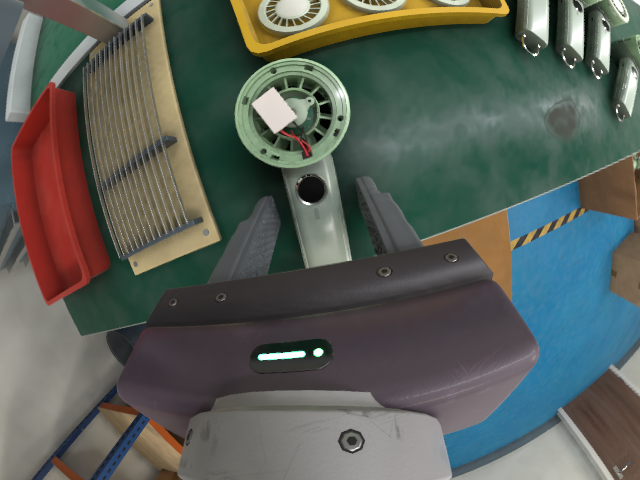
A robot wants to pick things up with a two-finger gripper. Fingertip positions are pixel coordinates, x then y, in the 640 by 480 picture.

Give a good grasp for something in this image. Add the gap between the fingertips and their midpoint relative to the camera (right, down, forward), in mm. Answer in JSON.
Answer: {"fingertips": [[243, 157], [355, 91]], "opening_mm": 84, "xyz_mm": [-14, -74, 146]}

